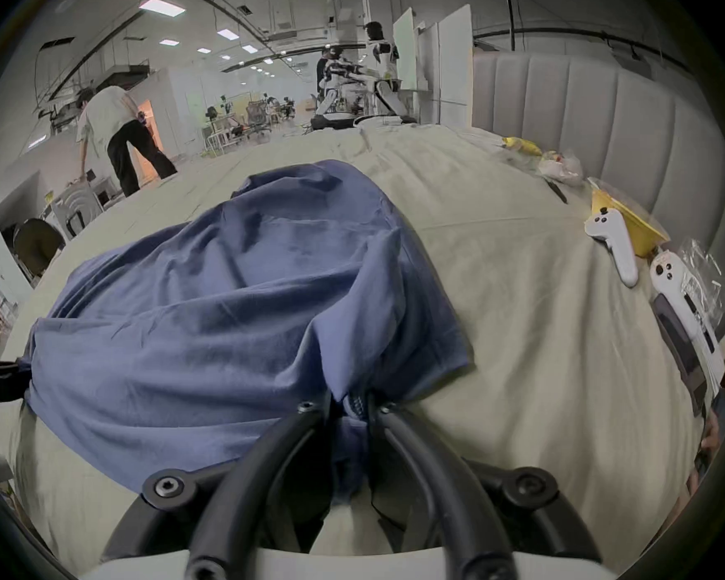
The z-distance from the camera to the surface at x=271, y=360 is 11.8 cm.
Of the surface at x=146, y=337 and the surface at x=342, y=174, the shallower in depth is the surface at x=146, y=337.
Comparing how far the surface at x=335, y=87 and the surface at x=222, y=240 are from the camera, the farther is the surface at x=335, y=87.
Looking at the surface at x=522, y=219 and the surface at x=247, y=132, what sits nearer the lens is the surface at x=522, y=219.
